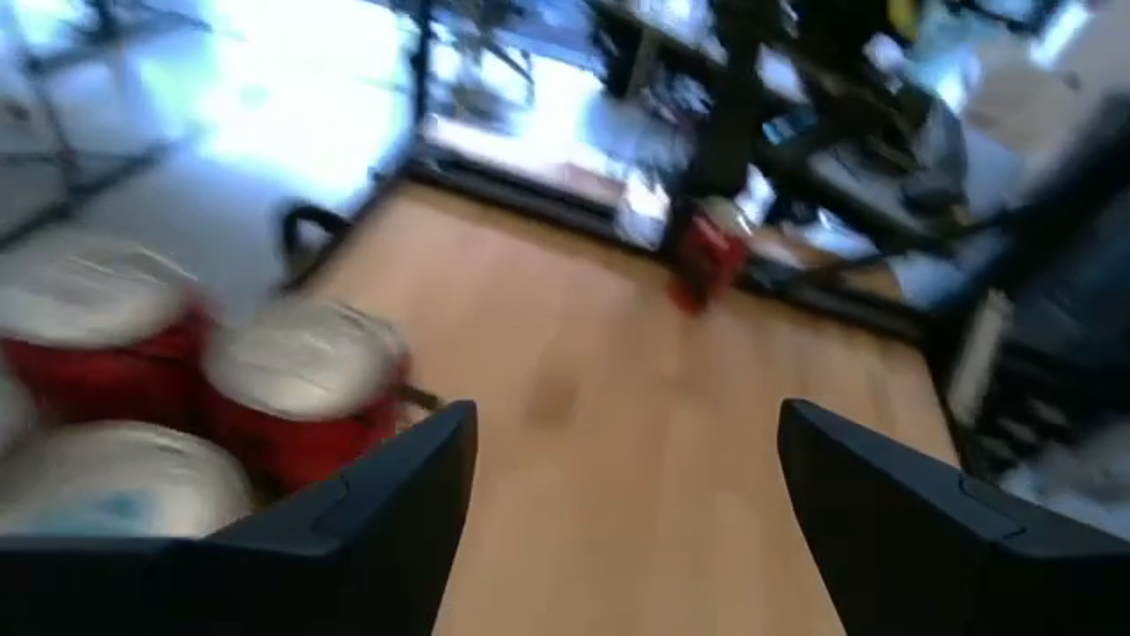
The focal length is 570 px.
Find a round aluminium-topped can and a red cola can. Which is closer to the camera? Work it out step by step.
Round aluminium-topped can: pixel (103, 477), depth ≈ 14.0 cm
Red cola can: pixel (712, 257), depth ≈ 62.8 cm
Compare the depths: 14.0 < 62.8
Answer: round aluminium-topped can
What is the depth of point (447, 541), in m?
0.091
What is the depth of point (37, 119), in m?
1.930
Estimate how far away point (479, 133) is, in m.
0.850
